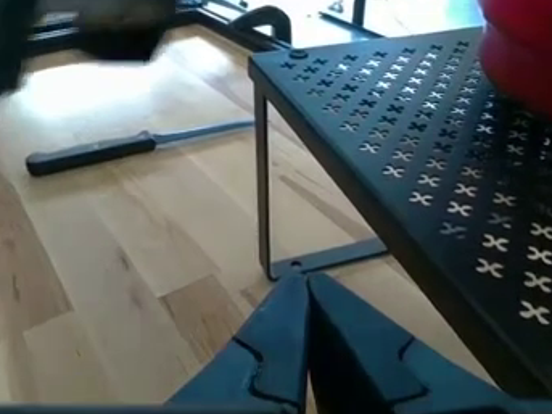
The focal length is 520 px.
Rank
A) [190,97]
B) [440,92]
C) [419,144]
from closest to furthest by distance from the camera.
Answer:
1. [419,144]
2. [440,92]
3. [190,97]

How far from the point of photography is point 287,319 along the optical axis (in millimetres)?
81

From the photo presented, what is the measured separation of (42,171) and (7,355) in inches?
7.31

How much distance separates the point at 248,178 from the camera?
419 millimetres

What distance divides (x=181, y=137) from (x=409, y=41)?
0.826 feet

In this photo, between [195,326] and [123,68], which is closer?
[195,326]

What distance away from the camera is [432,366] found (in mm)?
67

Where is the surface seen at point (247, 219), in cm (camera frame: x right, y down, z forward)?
(-2.1, 0.9, 37.5)

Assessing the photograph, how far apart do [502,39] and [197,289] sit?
214 millimetres

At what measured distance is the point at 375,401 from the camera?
0.06 meters

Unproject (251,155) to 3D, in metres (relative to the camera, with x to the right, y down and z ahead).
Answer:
(-0.021, -0.044, 0.448)

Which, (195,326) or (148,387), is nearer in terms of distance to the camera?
(148,387)

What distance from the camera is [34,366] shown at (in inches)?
10.58

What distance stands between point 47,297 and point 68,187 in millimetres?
121

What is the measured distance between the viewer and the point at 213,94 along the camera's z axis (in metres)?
0.55

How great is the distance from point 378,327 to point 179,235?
29.2cm

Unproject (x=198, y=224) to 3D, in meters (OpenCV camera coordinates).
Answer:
(-0.055, 0.012, 0.369)

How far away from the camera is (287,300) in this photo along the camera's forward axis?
90 mm

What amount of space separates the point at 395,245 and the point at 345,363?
81 millimetres

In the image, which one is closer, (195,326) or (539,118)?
(539,118)

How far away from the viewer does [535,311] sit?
0.12 m

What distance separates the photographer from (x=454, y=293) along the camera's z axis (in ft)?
0.42

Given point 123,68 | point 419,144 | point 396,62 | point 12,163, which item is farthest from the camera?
point 123,68
